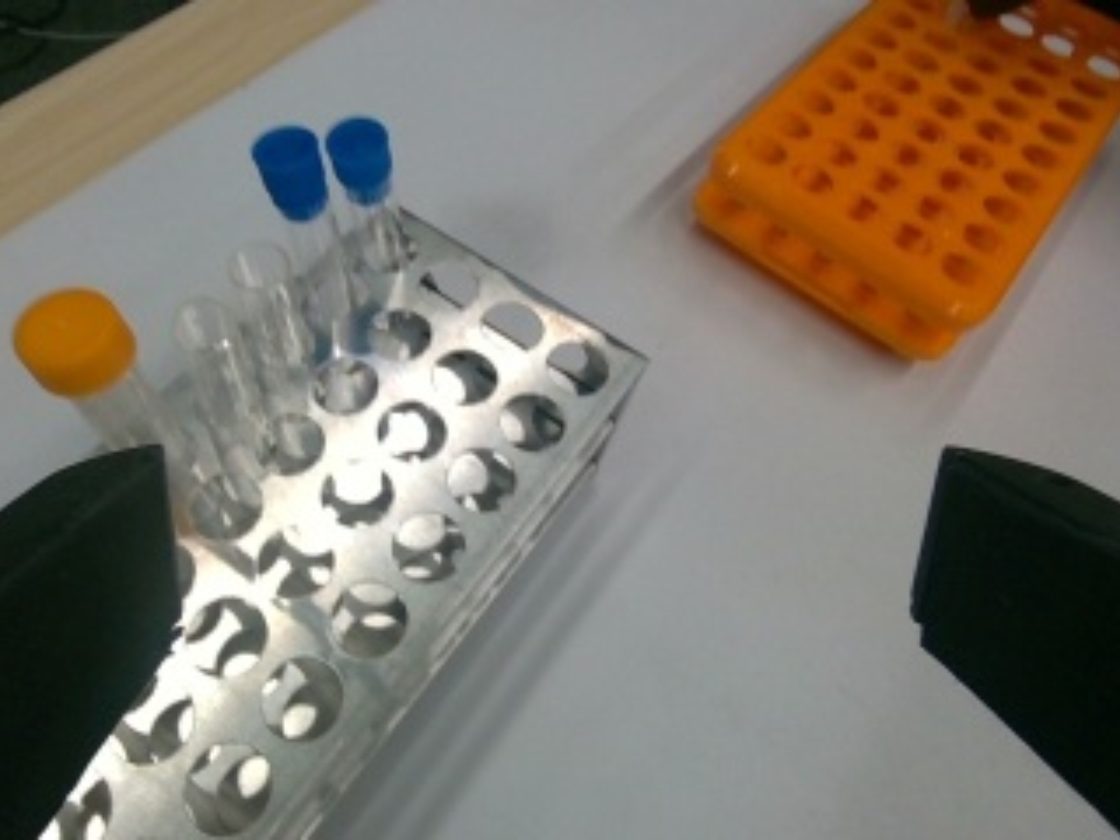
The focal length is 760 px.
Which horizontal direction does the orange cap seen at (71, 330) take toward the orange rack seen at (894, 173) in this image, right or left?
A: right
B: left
A: right
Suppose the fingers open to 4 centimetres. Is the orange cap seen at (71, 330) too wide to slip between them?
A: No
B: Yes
A: No
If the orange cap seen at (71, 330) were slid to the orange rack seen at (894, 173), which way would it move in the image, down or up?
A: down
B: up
B: up
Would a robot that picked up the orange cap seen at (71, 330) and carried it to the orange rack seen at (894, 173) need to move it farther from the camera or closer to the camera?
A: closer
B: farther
B: farther
